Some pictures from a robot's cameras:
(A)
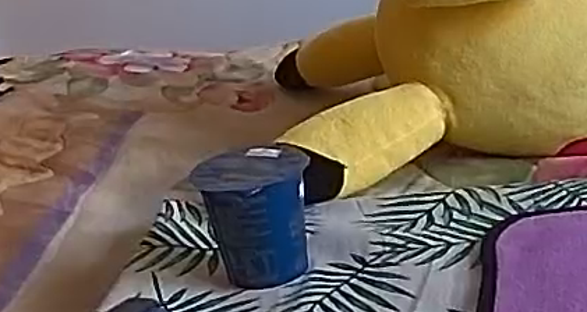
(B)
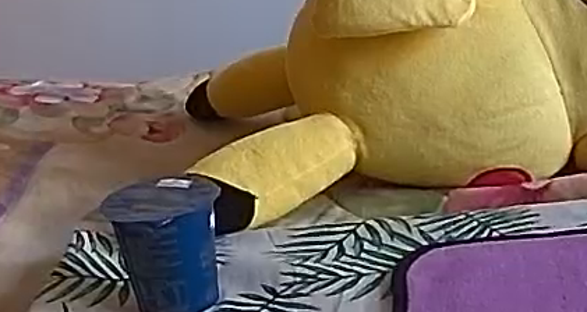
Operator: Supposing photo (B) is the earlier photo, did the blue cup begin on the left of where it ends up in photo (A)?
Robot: yes
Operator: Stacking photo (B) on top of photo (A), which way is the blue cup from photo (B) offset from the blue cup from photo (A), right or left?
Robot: left
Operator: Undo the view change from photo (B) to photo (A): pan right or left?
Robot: right
